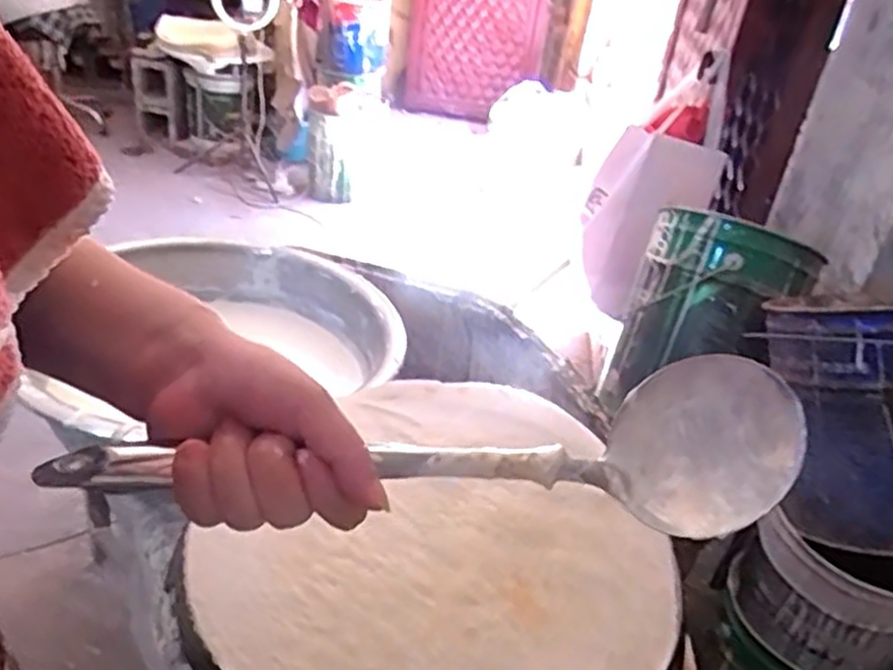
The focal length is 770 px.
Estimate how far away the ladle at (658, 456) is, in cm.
35.0
